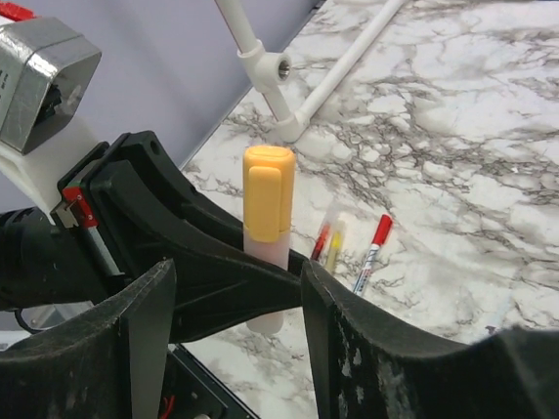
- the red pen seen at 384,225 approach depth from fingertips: 214 millimetres.
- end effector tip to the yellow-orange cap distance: 49 millimetres.
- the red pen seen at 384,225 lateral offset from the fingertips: 168 millimetres right.
